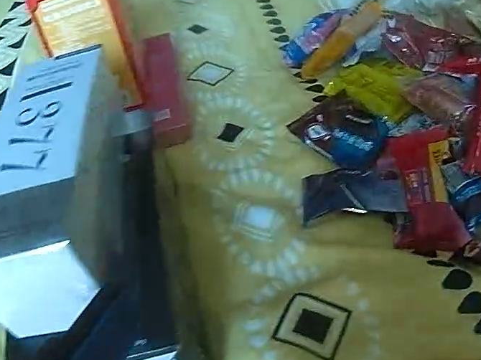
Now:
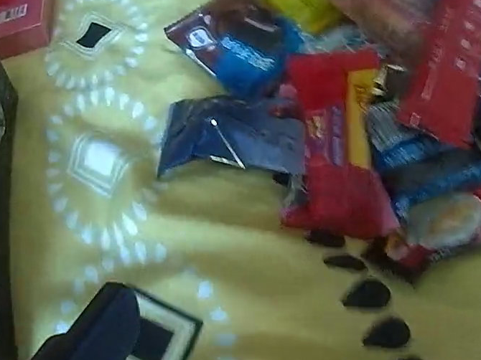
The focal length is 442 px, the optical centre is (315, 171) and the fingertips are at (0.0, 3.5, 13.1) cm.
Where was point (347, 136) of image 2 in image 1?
[432, 184]
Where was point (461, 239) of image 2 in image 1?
out of view
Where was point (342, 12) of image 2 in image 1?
[414, 105]
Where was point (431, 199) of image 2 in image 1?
out of view
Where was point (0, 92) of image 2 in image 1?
[169, 174]
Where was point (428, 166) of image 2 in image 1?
out of view
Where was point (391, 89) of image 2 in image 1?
[454, 153]
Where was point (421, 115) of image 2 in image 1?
[476, 167]
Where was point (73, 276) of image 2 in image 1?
[252, 294]
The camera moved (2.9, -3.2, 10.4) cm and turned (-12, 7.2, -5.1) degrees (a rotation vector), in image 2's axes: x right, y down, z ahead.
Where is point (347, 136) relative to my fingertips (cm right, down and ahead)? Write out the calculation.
In image 1: (432, 184)
Lens distortion: small
Corrected for the turn = (432, 184) rotated by (12, -7.2, 5.1) degrees = (378, 99)
Parallax in y = 99 − 136 = -37 px
Pixels from centre = 99 − 171 = -72 px
Depth = (focal length × move down − pixels from centre × move ahead) / parallax = (442 × (-3.2) − (-72) × 10.4) / (-37) = (-1414.4 − (-748.8)) / (-37) = -665.6 / (-37) = 18.0 cm
Right of the camera = (x − centre x) × depth / focal length = (347 − 315) × 18.0 / 442 = 1.3 cm
Down from the camera = (y − centre y) × depth / focal length = (136 − 171) × 18.0 / 442 = -1.4 cm
From the fingertips = (right, down, depth) − fingertips = (1.3, -1.4, 18.0) − (0.0, 3.5, 13.1) = (1.3, -4.9, 4.9) cm
Would closing now pinch that exact spot? no
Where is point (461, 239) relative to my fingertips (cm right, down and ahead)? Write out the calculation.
In image 1: out of view, so can't triangulate
Estimated depth ≈ 17.8 cm
Right of the camera ≈ 6.1 cm
Down from the camera ≈ 2.9 cm
From the fingertips = (right, down, depth) − fingertips = (6.1, 2.9, 17.8) − (0.0, 3.5, 13.1) = (6.1, -0.6, 4.7) cm
Would closing now pinch that exact spot? no
